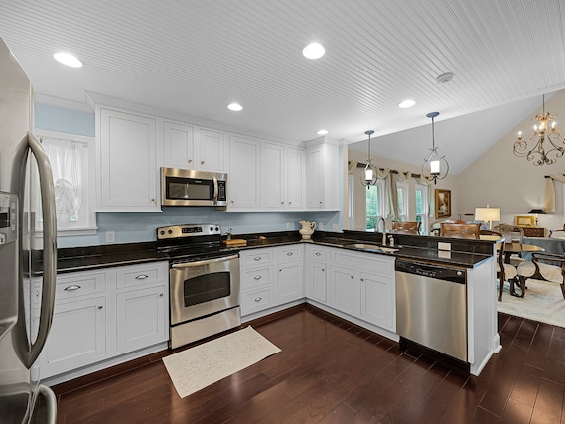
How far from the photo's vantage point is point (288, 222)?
436cm

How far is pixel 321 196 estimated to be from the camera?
3984 millimetres

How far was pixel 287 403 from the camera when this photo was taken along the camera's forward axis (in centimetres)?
187

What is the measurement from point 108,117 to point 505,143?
1038 cm

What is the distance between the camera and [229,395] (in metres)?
1.95

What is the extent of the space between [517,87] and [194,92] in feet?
10.2

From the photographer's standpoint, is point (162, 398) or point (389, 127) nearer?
point (162, 398)

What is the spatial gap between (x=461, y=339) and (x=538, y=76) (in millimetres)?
2381

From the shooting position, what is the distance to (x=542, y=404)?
177 cm

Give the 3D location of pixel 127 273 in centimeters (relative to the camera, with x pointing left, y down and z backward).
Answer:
(140, 56, -233)

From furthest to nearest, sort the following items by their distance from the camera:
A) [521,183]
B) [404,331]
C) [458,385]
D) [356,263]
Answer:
[521,183], [356,263], [404,331], [458,385]

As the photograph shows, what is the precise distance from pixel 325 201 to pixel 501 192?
24.9 feet

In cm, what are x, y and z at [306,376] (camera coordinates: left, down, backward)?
(-21, 141, -215)

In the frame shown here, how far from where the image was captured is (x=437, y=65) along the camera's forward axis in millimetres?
2002

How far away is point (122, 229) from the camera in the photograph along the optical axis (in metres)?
2.89

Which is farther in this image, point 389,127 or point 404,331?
point 389,127

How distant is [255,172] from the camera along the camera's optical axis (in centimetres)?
365

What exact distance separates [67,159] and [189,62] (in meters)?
1.76

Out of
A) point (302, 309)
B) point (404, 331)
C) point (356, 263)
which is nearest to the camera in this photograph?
point (404, 331)

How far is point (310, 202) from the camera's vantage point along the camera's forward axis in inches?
163

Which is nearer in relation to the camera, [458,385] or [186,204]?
[458,385]

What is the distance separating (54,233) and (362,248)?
2.89 meters

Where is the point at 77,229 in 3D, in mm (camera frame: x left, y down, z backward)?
(2088, 184, -2637)
